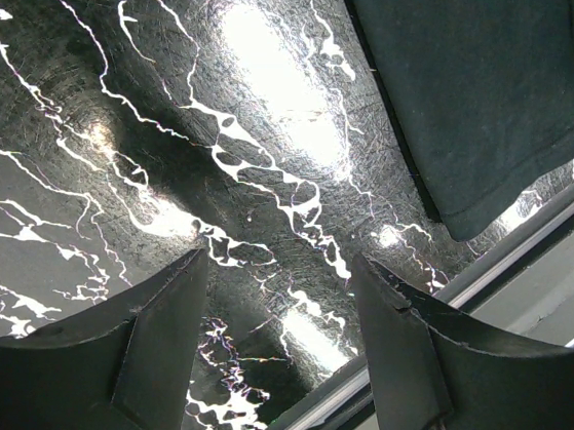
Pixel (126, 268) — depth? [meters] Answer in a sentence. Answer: From where the picture was taken, pixel (126, 268) is about 0.223 m away.
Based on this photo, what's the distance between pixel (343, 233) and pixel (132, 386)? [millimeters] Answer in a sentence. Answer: Taking depth into account, pixel (343, 233) and pixel (132, 386) are 190 mm apart.
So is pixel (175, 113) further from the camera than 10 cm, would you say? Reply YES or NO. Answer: YES
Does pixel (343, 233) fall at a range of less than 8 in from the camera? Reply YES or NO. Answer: NO
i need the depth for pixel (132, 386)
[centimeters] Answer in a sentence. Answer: The distance between the lens and pixel (132, 386) is 8.1 cm.
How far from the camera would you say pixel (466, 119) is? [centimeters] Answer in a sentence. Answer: In camera coordinates, pixel (466, 119) has a depth of 24.9 cm.
